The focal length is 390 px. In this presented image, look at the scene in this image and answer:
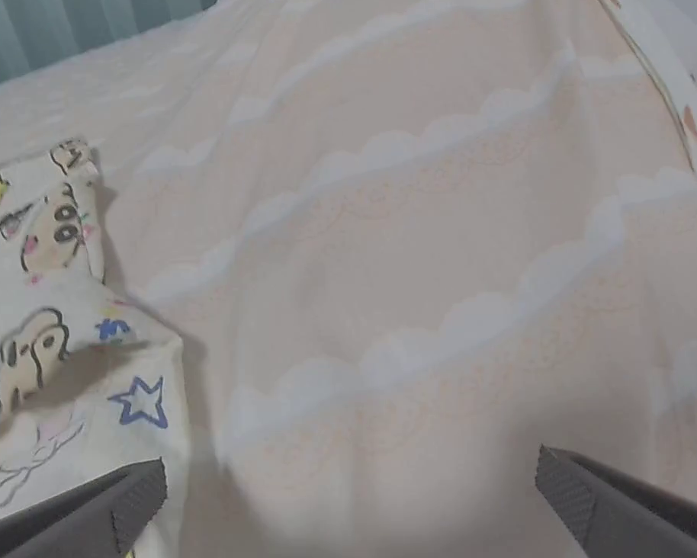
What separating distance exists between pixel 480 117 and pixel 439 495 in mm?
143

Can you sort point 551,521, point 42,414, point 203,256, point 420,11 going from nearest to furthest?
1. point 551,521
2. point 42,414
3. point 203,256
4. point 420,11

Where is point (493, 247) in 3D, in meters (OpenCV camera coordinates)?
(0.049, -0.010, 0.128)

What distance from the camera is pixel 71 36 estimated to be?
98.6cm

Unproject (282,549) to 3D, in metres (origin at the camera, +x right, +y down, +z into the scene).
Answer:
(-0.016, 0.067, 0.086)

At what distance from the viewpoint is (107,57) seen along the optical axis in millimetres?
649

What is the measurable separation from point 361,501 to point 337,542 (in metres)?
0.01

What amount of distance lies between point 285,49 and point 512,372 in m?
0.20

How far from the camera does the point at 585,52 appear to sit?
17.3 cm

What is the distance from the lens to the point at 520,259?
12.5 cm

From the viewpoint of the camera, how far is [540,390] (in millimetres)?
102

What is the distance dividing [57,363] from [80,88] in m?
0.59

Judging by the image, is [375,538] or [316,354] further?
[316,354]

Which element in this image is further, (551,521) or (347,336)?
(347,336)

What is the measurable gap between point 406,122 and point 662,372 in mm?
133

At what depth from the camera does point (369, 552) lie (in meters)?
0.08

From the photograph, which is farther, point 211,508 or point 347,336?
point 347,336

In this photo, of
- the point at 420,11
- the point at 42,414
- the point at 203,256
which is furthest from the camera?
the point at 420,11

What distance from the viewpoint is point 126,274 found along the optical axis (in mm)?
165

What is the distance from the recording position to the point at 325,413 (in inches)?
4.15

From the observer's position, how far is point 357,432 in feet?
0.34

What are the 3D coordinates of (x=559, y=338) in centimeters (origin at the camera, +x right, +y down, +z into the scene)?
(6.2, 1.8, 10.8)

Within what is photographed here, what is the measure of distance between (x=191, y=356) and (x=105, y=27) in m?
1.43
